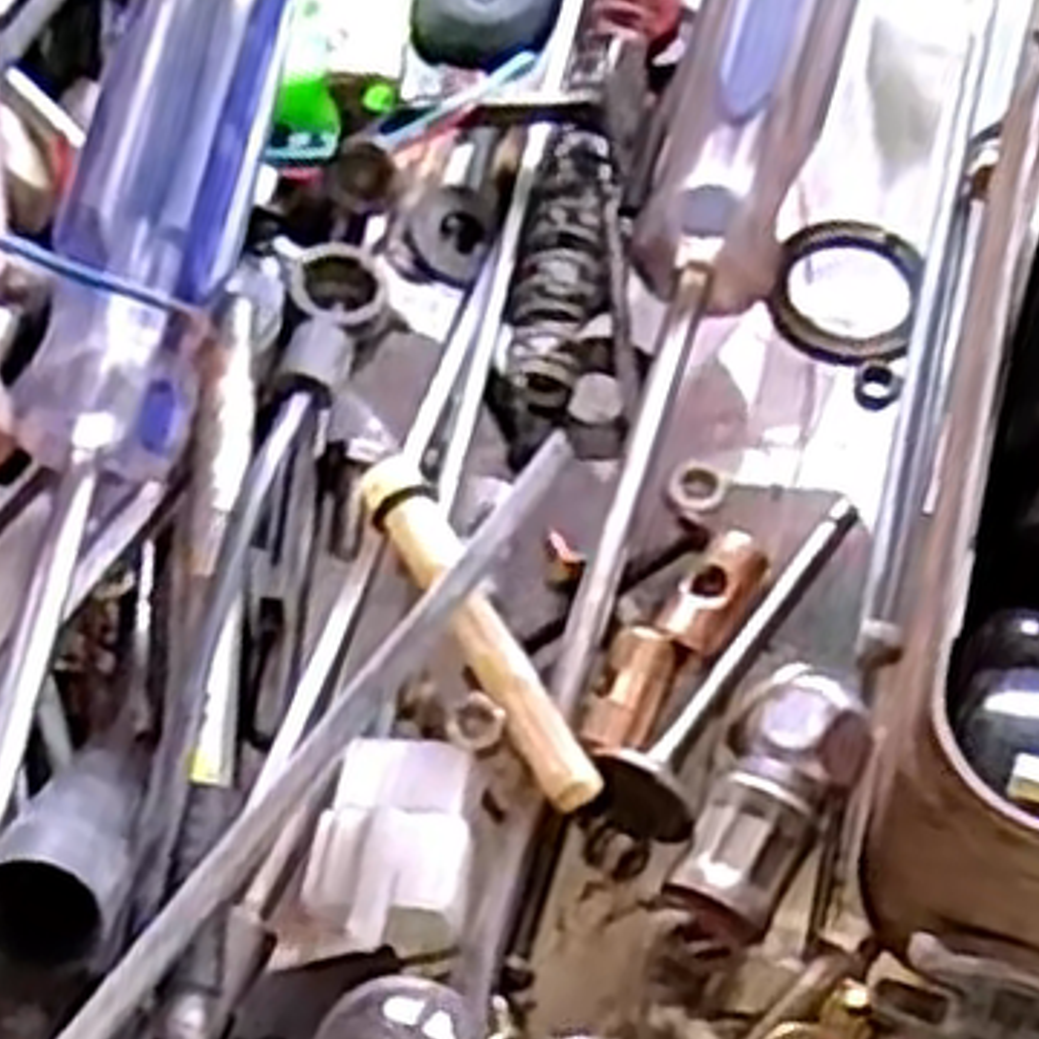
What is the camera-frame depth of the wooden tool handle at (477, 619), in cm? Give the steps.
Edges: (539, 452), (582, 811)
True size parallel to the image plane ≈ 5.5 cm
Size in pixels = √((582 - 539)² + (811 - 452)²) = 362 px
Focal length ≈ 1910 px
Depth = focal length × true size / size in pixels = 1910 × 5.5 / 362 = 29.0 cm
